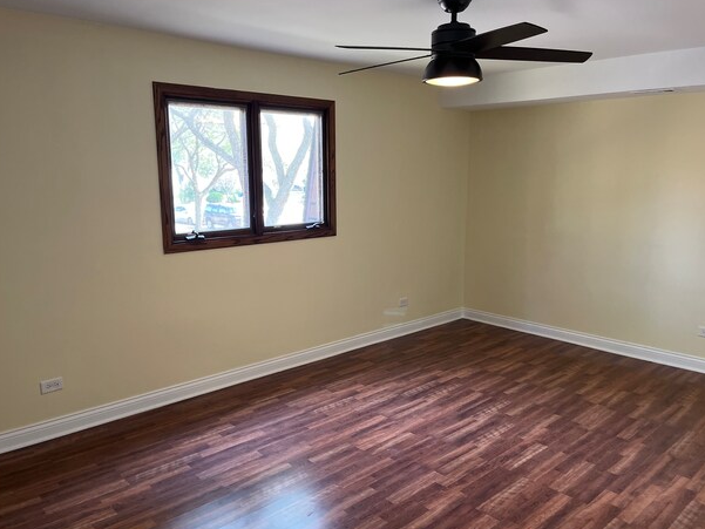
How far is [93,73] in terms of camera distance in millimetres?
3238

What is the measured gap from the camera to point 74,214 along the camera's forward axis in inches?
128

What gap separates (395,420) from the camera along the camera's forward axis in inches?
141

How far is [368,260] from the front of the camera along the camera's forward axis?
5.02m

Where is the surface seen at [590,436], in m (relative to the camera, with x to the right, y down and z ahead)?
(1.50, 1.09, 3.35)

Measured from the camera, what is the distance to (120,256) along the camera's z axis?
347 cm

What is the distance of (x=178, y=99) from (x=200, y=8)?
0.86 meters

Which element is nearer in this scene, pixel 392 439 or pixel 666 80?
pixel 392 439

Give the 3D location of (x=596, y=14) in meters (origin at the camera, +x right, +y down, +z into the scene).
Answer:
(1.37, -1.40, 2.99)

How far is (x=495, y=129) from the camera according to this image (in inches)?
221

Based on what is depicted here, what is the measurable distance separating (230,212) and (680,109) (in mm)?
3710

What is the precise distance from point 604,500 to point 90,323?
3160mm

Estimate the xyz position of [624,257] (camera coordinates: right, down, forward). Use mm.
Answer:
(2448, -64, 4796)

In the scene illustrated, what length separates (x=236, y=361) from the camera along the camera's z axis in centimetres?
417

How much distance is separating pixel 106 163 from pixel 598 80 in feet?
12.3

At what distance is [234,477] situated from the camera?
114 inches

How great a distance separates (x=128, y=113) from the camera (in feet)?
11.2

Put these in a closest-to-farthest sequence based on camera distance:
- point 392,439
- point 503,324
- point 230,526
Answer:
point 230,526
point 392,439
point 503,324

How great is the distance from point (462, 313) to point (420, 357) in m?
1.50

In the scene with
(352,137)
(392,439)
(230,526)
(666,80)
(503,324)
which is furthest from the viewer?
(503,324)

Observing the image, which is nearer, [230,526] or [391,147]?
[230,526]

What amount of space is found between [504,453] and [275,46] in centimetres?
314
